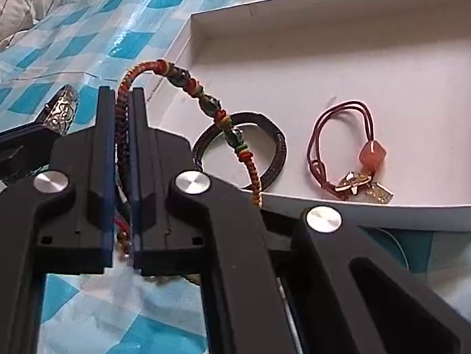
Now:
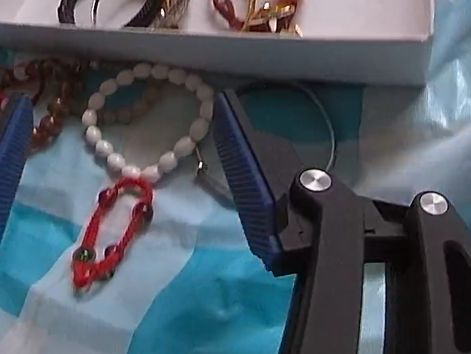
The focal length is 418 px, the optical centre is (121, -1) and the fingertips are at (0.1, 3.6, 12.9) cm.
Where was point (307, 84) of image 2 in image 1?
[389, 230]
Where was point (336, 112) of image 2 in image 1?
[411, 252]
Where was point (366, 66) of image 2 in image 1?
[435, 221]
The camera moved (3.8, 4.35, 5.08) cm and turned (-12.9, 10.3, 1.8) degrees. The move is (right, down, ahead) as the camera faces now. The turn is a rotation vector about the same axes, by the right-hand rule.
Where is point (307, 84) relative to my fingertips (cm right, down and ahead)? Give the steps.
Match in image 1: (389, 230)
Lens distortion: too large to triangulate
Depth ≈ 16.4 cm
Right of the camera ≈ 8.0 cm
Down from the camera ≈ 3.6 cm
Offset = (right, down, depth) - fingertips = (8.0, 3.6, 16.4) - (0.1, 3.6, 12.9) = (7.9, 0.0, 3.5) cm
If I closed now, would that point be between the fingertips? no
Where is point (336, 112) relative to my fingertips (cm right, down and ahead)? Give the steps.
Match in image 1: (411, 252)
Lens distortion: too large to triangulate
Depth ≈ 14.8 cm
Right of the camera ≈ 8.7 cm
Down from the camera ≈ 4.6 cm
Offset = (right, down, depth) - fingertips = (8.7, 4.6, 14.8) - (0.1, 3.6, 12.9) = (8.6, 1.0, 1.9) cm
If I closed now, would that point be between the fingertips? no
